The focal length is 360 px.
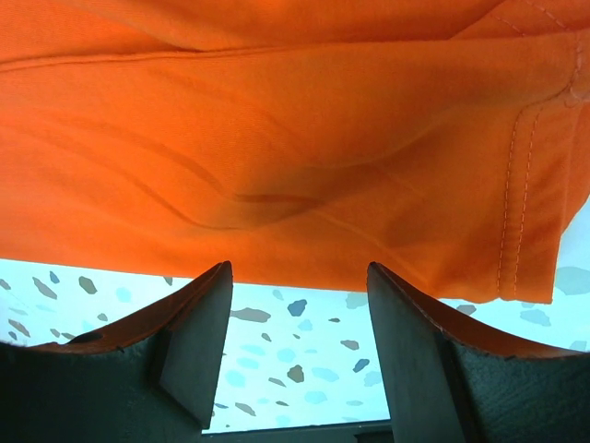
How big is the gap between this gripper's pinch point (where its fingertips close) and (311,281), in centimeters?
3.1

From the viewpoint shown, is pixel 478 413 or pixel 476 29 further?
pixel 476 29

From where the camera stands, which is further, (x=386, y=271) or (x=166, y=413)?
(x=386, y=271)

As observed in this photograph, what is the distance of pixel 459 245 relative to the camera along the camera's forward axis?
0.15 m

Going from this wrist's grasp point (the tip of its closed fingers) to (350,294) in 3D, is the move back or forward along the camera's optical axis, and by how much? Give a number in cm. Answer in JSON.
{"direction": "forward", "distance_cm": 3.8}

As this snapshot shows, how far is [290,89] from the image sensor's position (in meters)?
0.13

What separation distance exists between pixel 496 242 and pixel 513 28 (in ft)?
0.26

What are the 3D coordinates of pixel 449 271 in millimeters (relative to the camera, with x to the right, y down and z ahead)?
(64, 19, 158)

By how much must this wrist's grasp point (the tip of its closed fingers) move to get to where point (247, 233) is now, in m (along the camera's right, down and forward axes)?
(-0.024, -0.015, 0.020)

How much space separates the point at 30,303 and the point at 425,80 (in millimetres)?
292

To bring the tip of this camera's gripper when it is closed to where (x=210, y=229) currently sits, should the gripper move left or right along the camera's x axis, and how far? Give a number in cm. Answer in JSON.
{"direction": "left", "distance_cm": 4.1}

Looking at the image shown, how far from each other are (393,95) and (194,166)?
8.4 centimetres

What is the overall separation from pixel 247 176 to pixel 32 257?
156 millimetres

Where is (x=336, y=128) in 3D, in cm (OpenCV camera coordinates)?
(1.2, -3.5, 13.1)

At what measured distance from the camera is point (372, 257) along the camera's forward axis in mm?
163

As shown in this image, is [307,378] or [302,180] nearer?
[302,180]

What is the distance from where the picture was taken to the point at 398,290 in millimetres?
109

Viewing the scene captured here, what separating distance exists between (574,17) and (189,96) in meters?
0.12

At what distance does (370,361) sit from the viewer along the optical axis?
0.22m

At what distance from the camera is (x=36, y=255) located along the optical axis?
210 mm

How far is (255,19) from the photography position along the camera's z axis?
11.8 cm

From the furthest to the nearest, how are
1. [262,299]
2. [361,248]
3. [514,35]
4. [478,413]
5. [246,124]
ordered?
[262,299]
[361,248]
[246,124]
[514,35]
[478,413]

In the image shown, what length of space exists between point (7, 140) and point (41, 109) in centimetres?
3.3

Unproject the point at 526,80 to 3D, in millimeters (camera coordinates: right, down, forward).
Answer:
(68, -44, 108)

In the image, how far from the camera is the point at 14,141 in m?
0.17

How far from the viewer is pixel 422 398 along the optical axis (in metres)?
0.08

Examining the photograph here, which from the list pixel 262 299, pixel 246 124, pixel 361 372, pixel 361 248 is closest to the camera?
pixel 246 124
